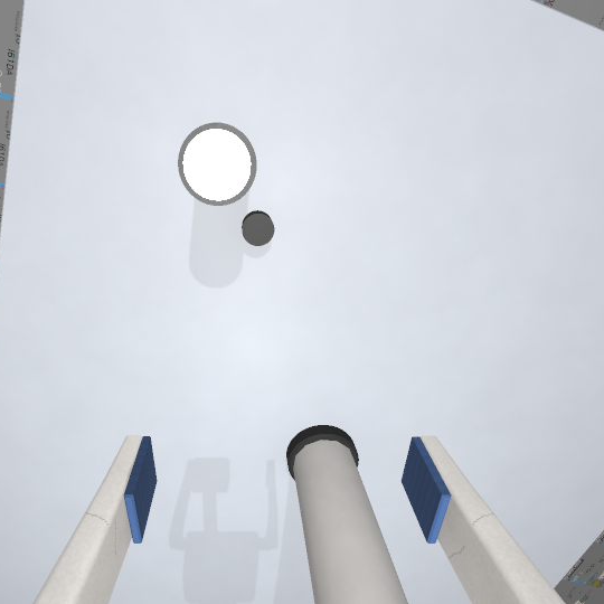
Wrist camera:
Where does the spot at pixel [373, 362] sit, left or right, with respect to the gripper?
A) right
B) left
A
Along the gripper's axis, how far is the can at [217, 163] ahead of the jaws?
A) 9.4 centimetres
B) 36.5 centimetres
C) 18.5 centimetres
C
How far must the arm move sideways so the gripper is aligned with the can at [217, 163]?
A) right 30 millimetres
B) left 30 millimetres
B
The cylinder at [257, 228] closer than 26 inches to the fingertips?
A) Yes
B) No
A
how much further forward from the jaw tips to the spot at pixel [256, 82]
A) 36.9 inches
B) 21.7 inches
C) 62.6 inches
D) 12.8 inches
D
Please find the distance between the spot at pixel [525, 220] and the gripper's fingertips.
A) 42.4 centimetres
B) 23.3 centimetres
A
